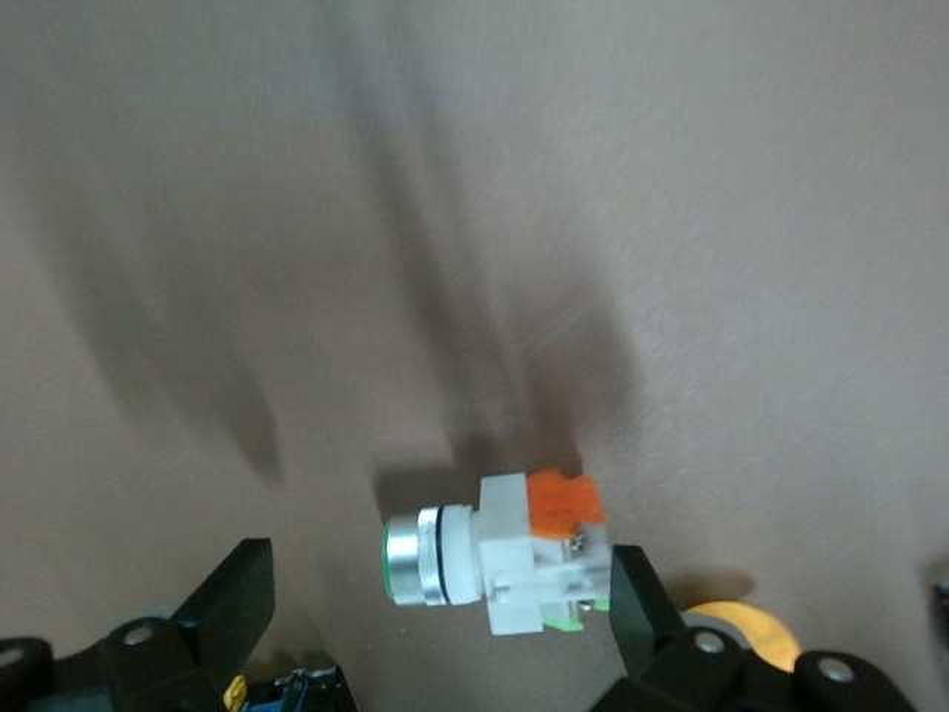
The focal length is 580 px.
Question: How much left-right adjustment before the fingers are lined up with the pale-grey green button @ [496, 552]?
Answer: 1.5 cm to the right.

